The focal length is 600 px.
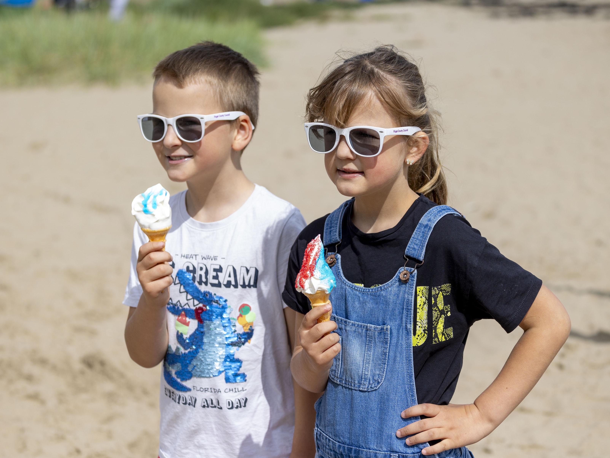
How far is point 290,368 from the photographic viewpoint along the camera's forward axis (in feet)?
7.41

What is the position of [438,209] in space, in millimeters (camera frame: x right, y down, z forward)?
(407, -58, 1849)

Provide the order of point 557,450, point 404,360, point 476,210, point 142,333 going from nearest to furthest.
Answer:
point 404,360, point 142,333, point 557,450, point 476,210

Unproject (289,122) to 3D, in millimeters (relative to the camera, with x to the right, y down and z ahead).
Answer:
(-257, -1732, 9841)

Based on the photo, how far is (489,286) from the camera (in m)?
1.74

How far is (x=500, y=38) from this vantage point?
594 inches

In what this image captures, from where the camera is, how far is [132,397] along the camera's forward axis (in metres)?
4.40

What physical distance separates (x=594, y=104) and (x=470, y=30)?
7.34 meters

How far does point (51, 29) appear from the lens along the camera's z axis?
446 inches

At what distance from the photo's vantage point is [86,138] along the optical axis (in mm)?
9105

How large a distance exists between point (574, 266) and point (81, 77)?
29.6 ft

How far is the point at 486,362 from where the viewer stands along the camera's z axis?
479 centimetres

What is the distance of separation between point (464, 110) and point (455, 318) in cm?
888

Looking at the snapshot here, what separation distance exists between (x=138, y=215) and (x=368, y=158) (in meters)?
0.80

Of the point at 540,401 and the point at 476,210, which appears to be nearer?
the point at 540,401

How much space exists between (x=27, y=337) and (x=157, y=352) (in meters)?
3.34

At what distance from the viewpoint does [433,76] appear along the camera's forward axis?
1129cm

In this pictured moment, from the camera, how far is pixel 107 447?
12.9 feet

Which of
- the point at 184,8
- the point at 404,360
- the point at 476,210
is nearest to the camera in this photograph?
the point at 404,360

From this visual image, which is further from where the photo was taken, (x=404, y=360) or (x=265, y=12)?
(x=265, y=12)

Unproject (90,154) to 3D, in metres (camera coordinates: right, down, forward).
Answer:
(-3.11, -1.08, 8.67)

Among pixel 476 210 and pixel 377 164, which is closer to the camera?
pixel 377 164

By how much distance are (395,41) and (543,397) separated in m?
12.0
